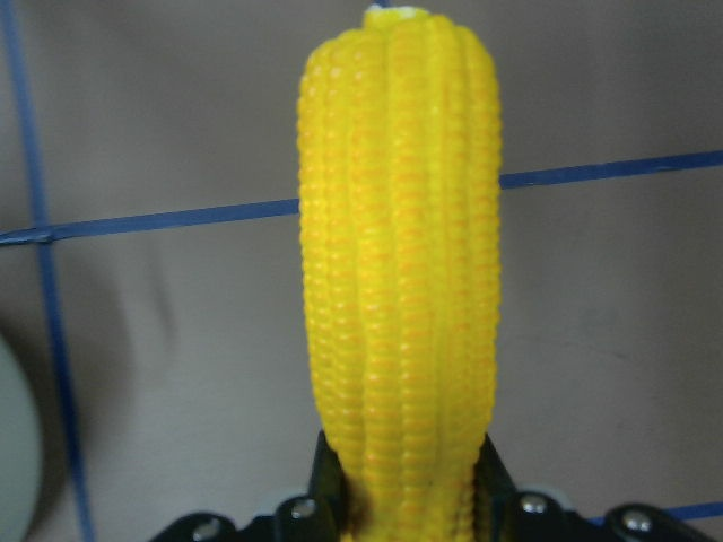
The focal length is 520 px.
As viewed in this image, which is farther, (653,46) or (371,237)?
(653,46)

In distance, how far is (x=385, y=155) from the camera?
117 millimetres

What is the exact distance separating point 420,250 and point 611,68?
30.2 centimetres

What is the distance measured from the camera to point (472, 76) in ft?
0.391

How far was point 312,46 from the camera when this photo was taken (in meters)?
0.346

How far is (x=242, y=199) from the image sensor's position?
0.353 meters

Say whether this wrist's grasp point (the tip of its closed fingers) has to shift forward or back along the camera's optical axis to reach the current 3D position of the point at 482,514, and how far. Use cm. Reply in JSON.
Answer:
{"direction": "back", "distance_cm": 2.7}

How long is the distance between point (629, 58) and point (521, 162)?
97 mm

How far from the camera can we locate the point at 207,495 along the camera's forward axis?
0.363 m

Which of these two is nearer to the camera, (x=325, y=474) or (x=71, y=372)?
(x=325, y=474)

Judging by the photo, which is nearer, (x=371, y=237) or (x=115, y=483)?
(x=371, y=237)

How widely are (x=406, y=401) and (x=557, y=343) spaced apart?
26.9cm

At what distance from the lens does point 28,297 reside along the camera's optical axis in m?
0.350

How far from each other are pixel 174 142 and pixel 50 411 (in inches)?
7.82

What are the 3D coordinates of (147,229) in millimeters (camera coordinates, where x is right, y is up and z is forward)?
(-146, 29, 354)

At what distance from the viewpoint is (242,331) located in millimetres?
359

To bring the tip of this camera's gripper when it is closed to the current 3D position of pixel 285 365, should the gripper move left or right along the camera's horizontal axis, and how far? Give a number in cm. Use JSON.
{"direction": "left", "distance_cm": 6.6}

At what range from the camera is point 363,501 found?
13.2 centimetres

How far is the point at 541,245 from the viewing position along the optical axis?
0.358 metres

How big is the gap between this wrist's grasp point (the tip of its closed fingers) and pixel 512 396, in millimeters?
223

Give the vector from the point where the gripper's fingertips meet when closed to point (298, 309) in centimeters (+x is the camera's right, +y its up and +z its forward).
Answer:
(-5.6, 3.2, 19.7)

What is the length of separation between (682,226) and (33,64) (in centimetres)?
45.0

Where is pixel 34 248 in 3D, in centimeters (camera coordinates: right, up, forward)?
(-21.9, 1.6, 34.9)

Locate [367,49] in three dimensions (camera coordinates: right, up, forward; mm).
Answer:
(1, 50, 118)

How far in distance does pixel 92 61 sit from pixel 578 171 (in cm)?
33.4
